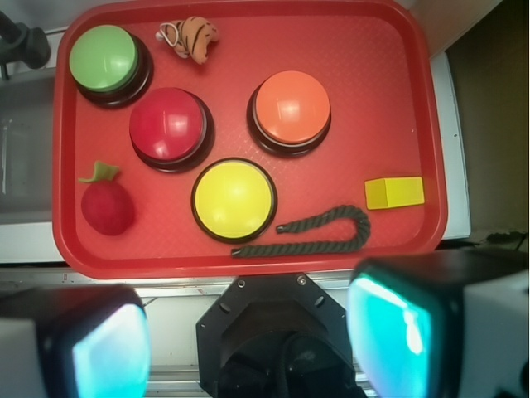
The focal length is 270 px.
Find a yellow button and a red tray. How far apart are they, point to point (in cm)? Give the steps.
Yellow button: at (235, 196), depth ≈ 25.5 cm
Red tray: at (397, 99), depth ≈ 30.4 cm
Offset in the image plane ≈ 21.5 cm
Depth offset = 30.4 - 25.5 = 4.9 cm
Straight-line distance = √(offset in the image plane² + depth offset²) = √(21.5² + 4.9²) = 22.1 cm
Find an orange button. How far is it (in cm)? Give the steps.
Location: (291, 109)
Edge pixels: (252, 109), (330, 109)
Size in pixels = 330 - 252 = 78 px
Actual size ≈ 7.6 cm
Distance from the camera = focal length × actual size / size in pixels = 270 × 7.6 / 78 = 26.3 cm
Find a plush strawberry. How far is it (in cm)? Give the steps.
Location: (107, 204)
Edge pixels: (93, 174), (119, 234)
Size in pixels = √((119 - 93)² + (234 - 174)²) = 65 px
Actual size ≈ 6.5 cm
Distance from the camera = focal length × actual size / size in pixels = 270 × 6.5 / 65 = 27.0 cm
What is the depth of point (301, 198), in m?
0.29
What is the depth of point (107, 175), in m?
0.28
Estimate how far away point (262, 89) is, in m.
0.26
